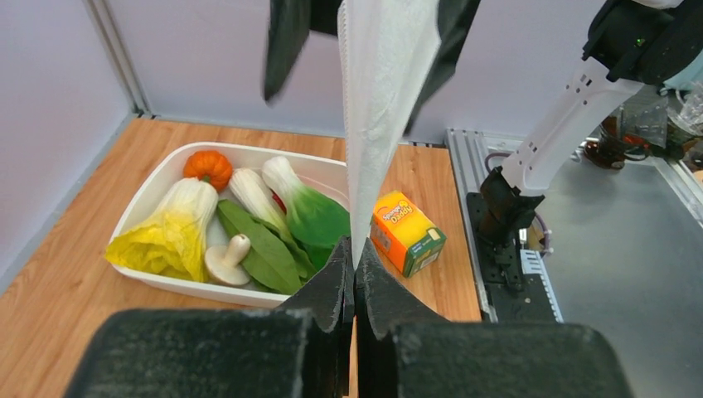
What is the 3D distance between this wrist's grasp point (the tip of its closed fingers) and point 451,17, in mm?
113

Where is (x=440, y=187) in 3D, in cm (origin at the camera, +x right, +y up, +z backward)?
(17.0, 3.0, -74.0)

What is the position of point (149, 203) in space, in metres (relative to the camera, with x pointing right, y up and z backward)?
(-0.326, -0.002, -0.558)

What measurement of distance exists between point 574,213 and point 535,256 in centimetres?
16.6

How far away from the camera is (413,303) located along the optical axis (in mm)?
81

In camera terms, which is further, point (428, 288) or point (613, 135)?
point (613, 135)

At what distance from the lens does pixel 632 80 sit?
401mm

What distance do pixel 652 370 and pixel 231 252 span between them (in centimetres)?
64.4

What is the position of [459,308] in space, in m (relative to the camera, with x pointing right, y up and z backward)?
(0.161, -0.167, -0.567)

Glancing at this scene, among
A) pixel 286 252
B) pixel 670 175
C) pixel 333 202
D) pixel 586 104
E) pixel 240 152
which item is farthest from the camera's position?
pixel 670 175

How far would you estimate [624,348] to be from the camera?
544 millimetres

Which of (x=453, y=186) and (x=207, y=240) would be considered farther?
(x=453, y=186)

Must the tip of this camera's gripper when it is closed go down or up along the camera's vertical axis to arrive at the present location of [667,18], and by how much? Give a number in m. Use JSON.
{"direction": "up", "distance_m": 0.200}

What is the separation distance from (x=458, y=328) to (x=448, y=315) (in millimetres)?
564

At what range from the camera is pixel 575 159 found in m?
0.84

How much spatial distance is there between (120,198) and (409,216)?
514 millimetres

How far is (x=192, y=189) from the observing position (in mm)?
575

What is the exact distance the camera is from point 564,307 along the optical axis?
581mm

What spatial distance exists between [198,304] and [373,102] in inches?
20.39

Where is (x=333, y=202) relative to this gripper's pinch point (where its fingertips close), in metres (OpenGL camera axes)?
(-0.036, 0.017, -0.410)

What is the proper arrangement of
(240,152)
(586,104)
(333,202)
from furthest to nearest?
(240,152), (333,202), (586,104)

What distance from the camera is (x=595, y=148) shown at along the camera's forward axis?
2.735 feet

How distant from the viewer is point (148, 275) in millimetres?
461

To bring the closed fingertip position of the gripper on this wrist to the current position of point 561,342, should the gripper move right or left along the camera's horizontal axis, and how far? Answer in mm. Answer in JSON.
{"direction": "right", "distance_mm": 20}

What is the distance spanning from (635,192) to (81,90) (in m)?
1.15

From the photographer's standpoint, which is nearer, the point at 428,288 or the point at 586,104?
the point at 586,104

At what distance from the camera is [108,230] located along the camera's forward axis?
591mm
